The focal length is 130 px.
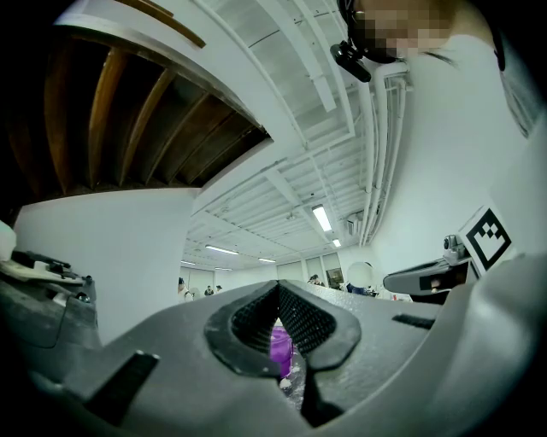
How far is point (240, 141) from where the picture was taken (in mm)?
1257

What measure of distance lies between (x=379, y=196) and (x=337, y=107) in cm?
193.8

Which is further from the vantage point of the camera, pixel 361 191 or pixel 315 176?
pixel 361 191

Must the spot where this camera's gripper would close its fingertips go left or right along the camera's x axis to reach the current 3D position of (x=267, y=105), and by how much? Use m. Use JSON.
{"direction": "left", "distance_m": 0.063}

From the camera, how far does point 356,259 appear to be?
4.577m

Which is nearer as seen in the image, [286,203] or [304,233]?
[286,203]

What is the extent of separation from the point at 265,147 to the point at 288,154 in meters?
0.258

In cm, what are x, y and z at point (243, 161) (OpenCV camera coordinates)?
(-34.5, -60.8, 131.5)

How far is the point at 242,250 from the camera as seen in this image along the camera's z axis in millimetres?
4576

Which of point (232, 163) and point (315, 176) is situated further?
point (315, 176)

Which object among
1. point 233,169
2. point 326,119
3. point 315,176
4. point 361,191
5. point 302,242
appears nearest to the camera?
point 326,119

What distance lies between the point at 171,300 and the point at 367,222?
159.91 inches

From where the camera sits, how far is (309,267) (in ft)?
17.042

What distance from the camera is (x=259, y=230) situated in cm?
347.6

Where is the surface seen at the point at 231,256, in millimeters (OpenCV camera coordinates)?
(-1583, 1415, 4434)

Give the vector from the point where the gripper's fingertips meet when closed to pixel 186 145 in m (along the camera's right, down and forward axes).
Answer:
(-0.783, -0.690, 0.809)

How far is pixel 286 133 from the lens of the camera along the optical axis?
1.063 meters

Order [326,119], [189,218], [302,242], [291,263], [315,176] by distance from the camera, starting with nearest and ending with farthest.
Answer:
[326,119] < [189,218] < [315,176] < [302,242] < [291,263]

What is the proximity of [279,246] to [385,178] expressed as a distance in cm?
375.1

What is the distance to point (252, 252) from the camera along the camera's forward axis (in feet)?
15.934

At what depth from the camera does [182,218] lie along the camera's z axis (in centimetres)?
149.3

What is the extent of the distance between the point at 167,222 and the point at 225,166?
995 millimetres

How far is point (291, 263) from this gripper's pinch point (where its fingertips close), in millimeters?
5661

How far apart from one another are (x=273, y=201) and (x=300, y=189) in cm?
57.3

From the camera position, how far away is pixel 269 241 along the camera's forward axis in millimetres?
4100

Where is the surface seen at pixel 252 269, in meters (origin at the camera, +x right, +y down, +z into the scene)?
(-0.971, 2.254, 5.334)

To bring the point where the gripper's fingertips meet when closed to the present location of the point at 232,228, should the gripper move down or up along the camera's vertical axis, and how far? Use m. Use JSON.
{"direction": "down", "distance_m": 0.211}
